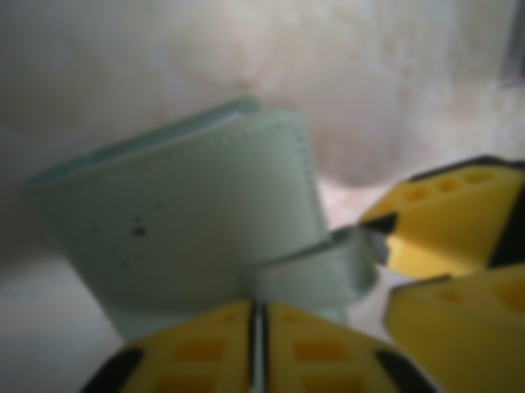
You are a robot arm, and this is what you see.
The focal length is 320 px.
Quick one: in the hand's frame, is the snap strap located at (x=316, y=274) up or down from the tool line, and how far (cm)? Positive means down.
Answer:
-1.2
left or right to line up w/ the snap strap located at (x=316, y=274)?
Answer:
right
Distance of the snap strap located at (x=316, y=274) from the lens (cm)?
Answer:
9.3
